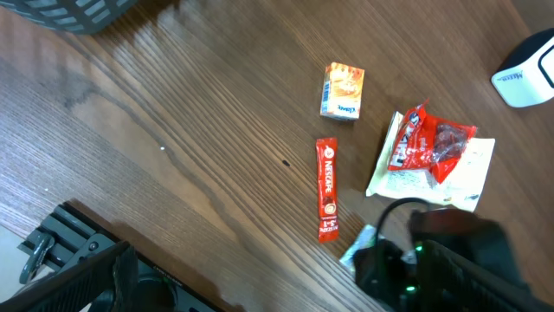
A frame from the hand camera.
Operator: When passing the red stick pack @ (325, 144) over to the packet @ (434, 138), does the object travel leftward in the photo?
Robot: no
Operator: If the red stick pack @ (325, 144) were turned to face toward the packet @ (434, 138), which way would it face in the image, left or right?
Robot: right
